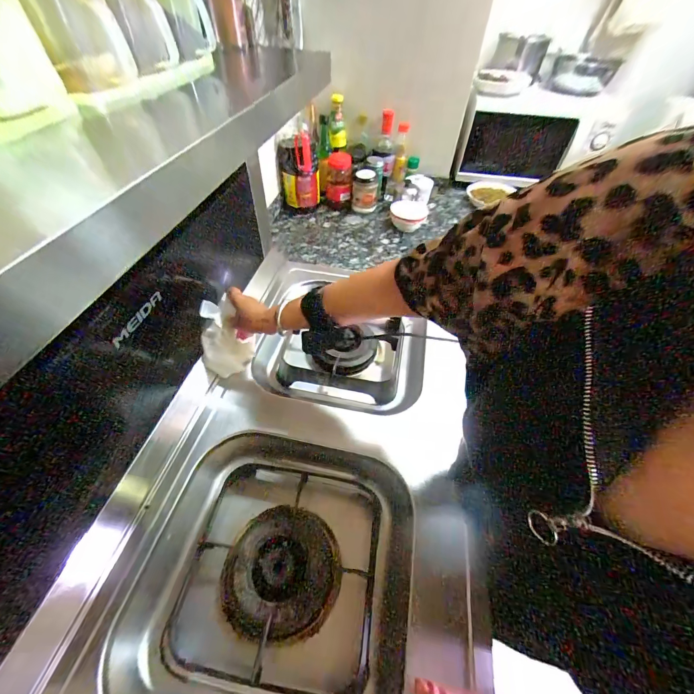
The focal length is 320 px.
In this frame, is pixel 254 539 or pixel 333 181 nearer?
pixel 254 539

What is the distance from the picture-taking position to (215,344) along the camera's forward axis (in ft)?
1.954

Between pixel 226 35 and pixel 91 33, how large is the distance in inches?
13.41

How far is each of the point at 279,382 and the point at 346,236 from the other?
1.871 feet

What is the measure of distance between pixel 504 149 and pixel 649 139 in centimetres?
130.7

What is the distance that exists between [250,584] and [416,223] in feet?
3.261

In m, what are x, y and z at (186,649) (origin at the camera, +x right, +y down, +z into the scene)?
(-0.198, 0.374, 0.391)

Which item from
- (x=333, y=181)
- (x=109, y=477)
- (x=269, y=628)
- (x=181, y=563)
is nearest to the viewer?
(x=269, y=628)

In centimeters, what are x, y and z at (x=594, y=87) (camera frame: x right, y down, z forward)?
(86.2, -90.4, 110.0)

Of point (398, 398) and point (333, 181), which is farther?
point (333, 181)

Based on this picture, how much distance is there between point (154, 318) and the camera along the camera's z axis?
560 mm

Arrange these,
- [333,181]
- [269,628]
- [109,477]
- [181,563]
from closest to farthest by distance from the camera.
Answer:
1. [269,628]
2. [181,563]
3. [109,477]
4. [333,181]

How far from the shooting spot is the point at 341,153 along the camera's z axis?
1.100 metres

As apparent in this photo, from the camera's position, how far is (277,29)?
82.5 cm

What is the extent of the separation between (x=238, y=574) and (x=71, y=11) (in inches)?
24.52

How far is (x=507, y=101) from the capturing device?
3.591 ft

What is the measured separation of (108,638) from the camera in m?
0.387

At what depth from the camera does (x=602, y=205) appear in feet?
0.596

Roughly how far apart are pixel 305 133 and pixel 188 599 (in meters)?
1.105

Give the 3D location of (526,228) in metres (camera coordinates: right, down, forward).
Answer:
(0.128, -0.084, 0.224)

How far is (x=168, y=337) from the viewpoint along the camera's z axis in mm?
583

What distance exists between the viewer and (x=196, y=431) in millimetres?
598
